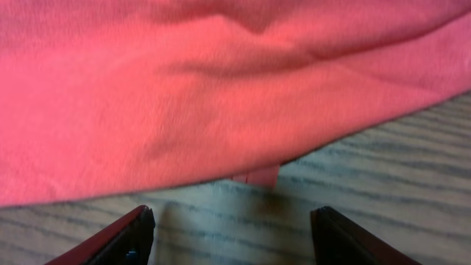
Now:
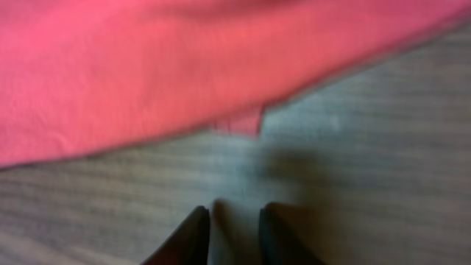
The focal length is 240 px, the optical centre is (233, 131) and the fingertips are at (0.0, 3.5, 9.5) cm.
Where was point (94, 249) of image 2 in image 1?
out of view
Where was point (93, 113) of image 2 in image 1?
[95, 161]
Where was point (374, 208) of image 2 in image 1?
out of view
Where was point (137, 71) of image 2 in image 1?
[148, 121]
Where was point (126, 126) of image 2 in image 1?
[129, 175]
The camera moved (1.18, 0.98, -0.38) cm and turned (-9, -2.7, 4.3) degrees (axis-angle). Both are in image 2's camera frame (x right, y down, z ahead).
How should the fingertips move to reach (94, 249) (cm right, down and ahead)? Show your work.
In image 1: out of view, so can't triangulate
Depth ~ 11.4 cm
Right of the camera = (x - centre x) * depth / focal length = (94 - 233) * 11.4 / 240 = -6.6 cm
Down from the camera = (y - centre y) * depth / focal length = (249 - 131) * 11.4 / 240 = 5.6 cm
Offset = (right, down, depth) - fingertips = (-6.6, 5.6, 11.4) - (0.0, 3.5, 9.5) = (-6.6, 2.1, 1.9) cm
Between the fingers? no
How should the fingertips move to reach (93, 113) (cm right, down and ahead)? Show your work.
In image 1: (95, 161)
Lens distortion: small
Corrected for the turn = (95, 161) rotated by (9, 2.7, -4.3) degrees = (112, 132)
Shift in x = 112 - 93 = 19 px
Pixels from centre = 112 - 233 = -121 px
Depth = (focal length * move right - pixels from centre * move ahead) / shift = (240 * 1.18 - (-121) * (-0.38)) / 19 = (283.2 - 45.98) / 19 = 237.22 / 19 = 12.5 cm
Right of the camera = (x - centre x) * depth / focal length = (93 - 233) * 12.5 / 240 = -7.3 cm
Down from the camera = (y - centre y) * depth / focal length = (113 - 131) * 12.5 / 240 = -0.9 cm
Offset = (right, down, depth) - fingertips = (-7.3, -0.9, 12.5) - (0.0, 3.5, 9.5) = (-7.3, -4.4, 3.0) cm
Between the fingers? no
